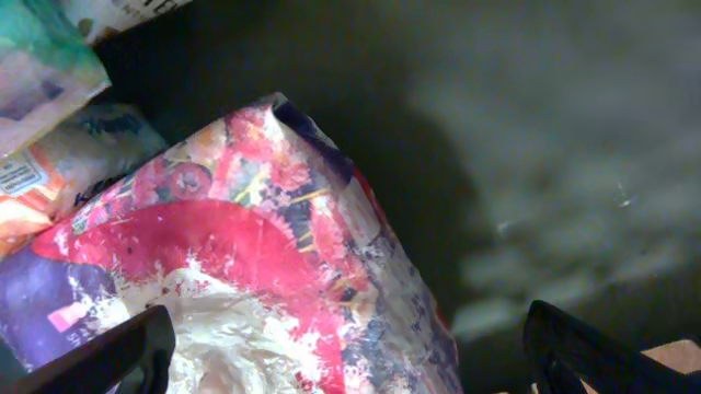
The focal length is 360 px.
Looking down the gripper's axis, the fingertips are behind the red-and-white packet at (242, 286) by 0.007 meters.
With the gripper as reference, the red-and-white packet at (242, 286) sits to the left.
